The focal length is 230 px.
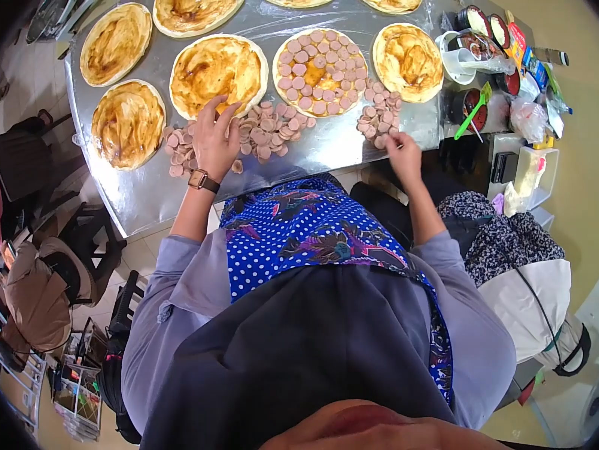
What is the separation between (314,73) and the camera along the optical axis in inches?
15.72

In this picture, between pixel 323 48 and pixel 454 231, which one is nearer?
pixel 323 48

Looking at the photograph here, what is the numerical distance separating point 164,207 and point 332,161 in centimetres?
42.5

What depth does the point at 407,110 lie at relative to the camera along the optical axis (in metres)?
0.466

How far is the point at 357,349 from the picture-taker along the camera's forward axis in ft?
0.489

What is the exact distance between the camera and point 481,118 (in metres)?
0.503

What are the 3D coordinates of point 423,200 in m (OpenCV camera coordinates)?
(0.244, -0.048, 0.404)

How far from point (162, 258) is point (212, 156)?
193 mm

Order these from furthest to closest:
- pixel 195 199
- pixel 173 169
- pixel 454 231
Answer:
pixel 454 231 > pixel 173 169 > pixel 195 199

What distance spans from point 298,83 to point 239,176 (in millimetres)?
239

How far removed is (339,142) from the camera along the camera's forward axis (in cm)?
50.1

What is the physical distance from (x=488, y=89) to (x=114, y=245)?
6.995 ft

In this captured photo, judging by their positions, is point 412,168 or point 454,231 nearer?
point 412,168

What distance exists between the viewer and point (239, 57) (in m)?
0.360

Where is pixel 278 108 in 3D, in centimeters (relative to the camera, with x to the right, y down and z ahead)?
(-4.7, -24.2, 43.6)

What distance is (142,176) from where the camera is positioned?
0.439m

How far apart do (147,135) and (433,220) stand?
620 mm

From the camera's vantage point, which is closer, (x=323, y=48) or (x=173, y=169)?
(x=323, y=48)

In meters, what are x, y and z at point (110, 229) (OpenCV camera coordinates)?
(-1.207, 0.032, 1.090)

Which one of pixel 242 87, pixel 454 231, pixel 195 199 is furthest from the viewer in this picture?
pixel 454 231

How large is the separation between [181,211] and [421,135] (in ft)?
1.900

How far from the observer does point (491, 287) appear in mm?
431

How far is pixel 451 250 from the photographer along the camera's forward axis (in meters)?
0.362
